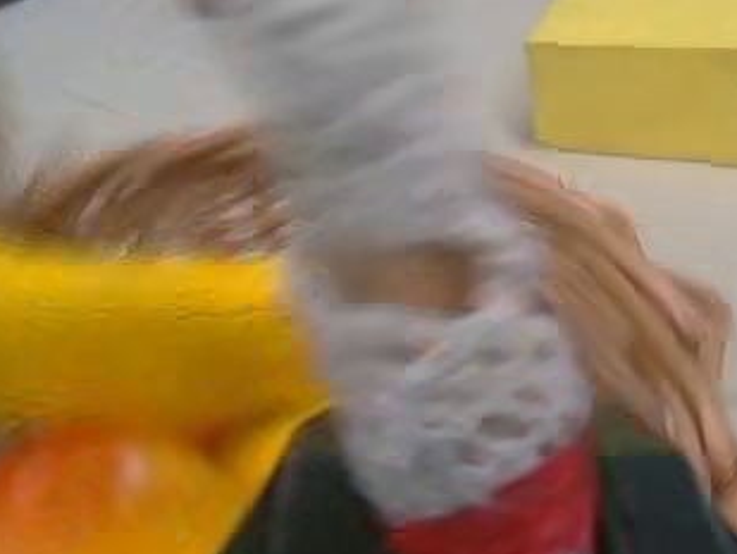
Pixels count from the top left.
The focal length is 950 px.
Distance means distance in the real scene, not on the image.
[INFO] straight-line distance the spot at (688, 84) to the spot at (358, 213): 31.2 cm
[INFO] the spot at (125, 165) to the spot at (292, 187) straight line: 19.1 cm
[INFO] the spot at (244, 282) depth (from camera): 17.3 cm
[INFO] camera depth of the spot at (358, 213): 6.3 cm
